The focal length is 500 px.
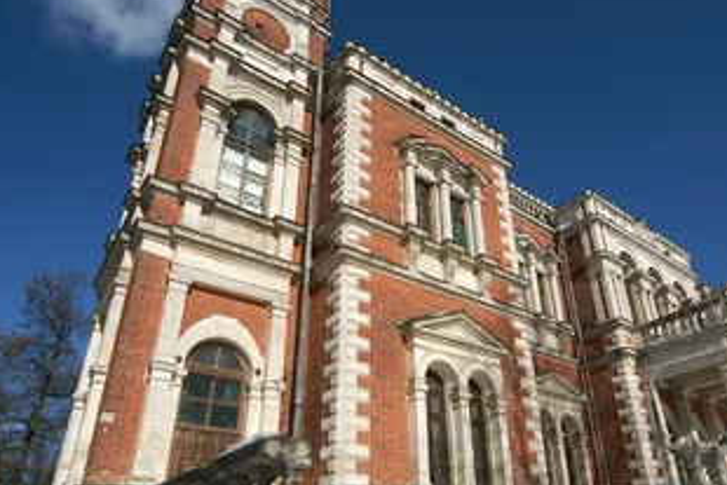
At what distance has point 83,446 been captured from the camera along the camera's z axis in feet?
31.5

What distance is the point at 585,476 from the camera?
46.0 feet

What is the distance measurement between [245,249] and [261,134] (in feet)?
11.5

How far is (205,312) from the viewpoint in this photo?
32.8 feet

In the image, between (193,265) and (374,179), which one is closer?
(193,265)

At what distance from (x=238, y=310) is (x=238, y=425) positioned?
2.26m

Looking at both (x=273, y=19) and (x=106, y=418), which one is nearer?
(x=106, y=418)

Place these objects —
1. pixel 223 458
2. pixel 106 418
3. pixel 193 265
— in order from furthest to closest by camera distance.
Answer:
pixel 193 265, pixel 106 418, pixel 223 458

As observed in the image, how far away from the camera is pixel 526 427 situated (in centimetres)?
1101

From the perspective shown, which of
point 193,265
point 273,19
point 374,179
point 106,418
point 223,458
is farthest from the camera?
point 273,19

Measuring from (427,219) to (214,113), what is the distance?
5.72 meters

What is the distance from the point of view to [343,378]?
363 inches

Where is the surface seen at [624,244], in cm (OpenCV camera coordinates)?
(1078, 15, 1975)

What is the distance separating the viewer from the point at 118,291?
10629 millimetres

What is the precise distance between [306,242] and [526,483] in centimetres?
721

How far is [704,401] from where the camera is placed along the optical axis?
1706 centimetres

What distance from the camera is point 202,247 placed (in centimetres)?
1041

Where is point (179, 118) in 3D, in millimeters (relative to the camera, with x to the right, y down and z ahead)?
(-3849, -2566, 11718)

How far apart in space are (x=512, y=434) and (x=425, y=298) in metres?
3.64

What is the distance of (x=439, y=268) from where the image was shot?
1241 cm

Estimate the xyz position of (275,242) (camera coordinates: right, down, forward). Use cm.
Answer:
(-186, 8, 1149)

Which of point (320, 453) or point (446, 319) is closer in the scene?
point (320, 453)

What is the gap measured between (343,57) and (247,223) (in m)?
5.76
